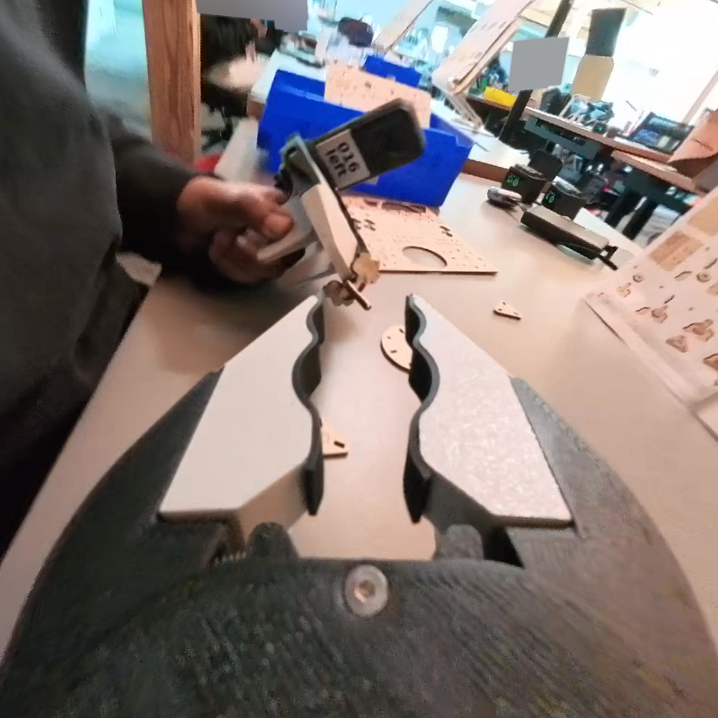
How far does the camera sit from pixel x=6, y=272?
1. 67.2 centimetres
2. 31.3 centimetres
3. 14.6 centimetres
3. 14.6 centimetres
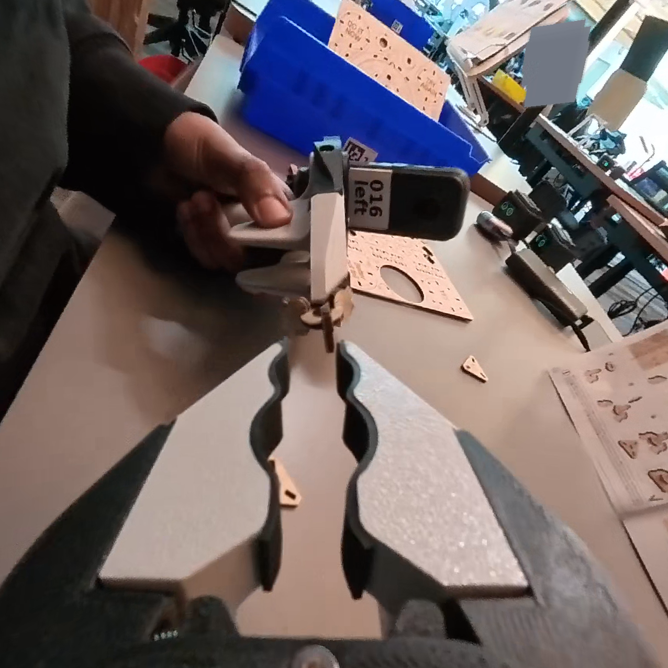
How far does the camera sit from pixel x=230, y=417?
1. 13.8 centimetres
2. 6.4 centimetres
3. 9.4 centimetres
3. 9.4 centimetres
